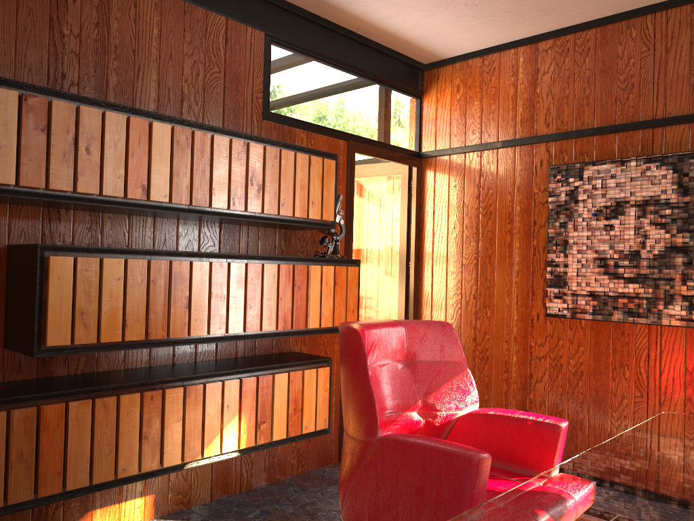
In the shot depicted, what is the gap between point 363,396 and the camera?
6.26 feet

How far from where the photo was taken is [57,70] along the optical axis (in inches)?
94.0

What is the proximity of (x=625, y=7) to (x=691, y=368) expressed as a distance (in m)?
1.90

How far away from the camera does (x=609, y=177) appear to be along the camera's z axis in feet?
10.5

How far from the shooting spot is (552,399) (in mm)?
3466

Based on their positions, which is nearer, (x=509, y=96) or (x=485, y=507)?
(x=485, y=507)

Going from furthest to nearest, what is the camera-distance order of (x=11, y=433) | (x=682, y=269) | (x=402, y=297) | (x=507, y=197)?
(x=402, y=297) → (x=507, y=197) → (x=682, y=269) → (x=11, y=433)

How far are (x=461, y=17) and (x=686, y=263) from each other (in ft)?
5.80

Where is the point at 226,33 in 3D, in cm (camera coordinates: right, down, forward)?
(-60, -112, 297)

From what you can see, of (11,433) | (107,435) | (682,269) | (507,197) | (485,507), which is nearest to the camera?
(485,507)

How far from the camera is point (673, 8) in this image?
122 inches

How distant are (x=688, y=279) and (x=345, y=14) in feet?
7.49

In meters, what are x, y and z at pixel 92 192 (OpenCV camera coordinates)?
(-0.92, -0.25, 2.17)

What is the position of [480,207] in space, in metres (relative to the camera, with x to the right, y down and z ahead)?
(0.85, -0.33, 3.83)

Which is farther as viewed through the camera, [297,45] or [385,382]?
[297,45]

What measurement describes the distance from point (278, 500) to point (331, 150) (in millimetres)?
1924

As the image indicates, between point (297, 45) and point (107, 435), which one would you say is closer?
point (107, 435)

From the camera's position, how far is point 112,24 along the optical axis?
2548 mm

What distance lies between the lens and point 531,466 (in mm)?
2041

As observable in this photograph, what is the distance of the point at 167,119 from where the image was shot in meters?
2.42

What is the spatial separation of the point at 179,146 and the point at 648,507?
201cm

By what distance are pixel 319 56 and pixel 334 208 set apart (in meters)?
0.96

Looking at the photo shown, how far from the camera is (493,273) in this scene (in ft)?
12.3
